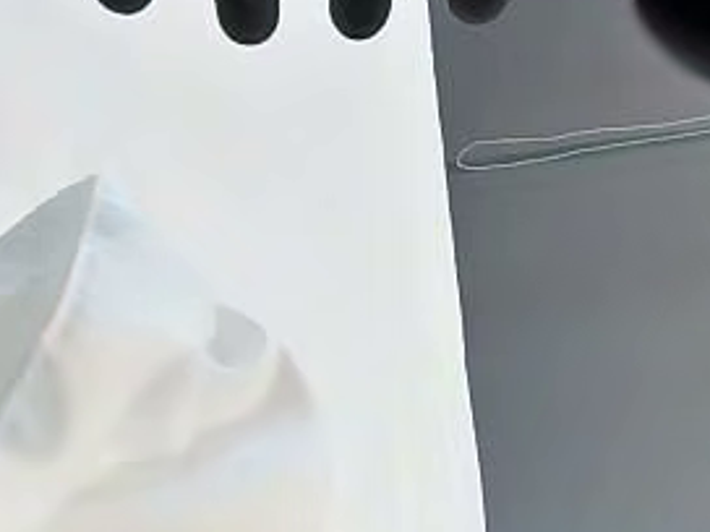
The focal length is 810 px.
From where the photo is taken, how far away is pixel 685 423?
1.132m

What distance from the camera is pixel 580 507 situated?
118.8 cm

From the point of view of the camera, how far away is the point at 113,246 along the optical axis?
24.4 centimetres

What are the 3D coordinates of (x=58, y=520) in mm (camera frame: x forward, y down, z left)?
(228, 69, 80)

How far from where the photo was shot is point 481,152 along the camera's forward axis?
1.183 metres

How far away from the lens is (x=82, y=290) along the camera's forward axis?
22.2 centimetres

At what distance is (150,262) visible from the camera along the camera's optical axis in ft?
0.866

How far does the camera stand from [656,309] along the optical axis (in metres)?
1.126

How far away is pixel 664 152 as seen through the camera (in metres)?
1.100

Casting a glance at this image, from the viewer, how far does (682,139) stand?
1093mm
